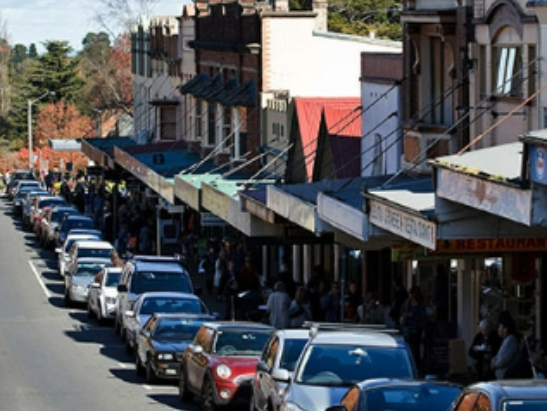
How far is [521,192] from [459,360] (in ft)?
27.8

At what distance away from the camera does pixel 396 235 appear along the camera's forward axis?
27.6 m

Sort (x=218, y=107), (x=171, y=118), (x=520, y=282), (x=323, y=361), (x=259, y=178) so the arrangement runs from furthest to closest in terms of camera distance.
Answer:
(x=171, y=118) → (x=218, y=107) → (x=259, y=178) → (x=520, y=282) → (x=323, y=361)

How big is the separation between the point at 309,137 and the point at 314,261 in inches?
148

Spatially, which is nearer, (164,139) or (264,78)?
(264,78)

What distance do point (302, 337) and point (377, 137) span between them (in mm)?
18120

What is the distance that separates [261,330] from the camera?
87.8 feet

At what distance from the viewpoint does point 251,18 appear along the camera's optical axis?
55332 millimetres

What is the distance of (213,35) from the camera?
202 ft

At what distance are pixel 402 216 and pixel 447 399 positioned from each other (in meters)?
8.14

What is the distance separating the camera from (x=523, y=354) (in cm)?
2273

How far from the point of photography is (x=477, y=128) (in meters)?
32.6

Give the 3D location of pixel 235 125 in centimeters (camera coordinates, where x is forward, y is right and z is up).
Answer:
(5622, -129, 273)

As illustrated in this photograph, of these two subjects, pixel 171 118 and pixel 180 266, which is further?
pixel 171 118

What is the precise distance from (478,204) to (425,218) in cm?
204

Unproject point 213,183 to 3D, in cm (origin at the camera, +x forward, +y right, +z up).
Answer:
(4616, -168, 60)

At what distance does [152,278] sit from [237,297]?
2.14 meters

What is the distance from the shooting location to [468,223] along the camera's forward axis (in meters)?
23.8

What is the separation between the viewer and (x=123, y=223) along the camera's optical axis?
62.9 meters

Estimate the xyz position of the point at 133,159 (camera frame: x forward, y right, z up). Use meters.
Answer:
(60.87, -5.14, 1.68)

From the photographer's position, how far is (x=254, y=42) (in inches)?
2153

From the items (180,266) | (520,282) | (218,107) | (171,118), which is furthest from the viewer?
(171,118)

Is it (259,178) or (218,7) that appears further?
(218,7)
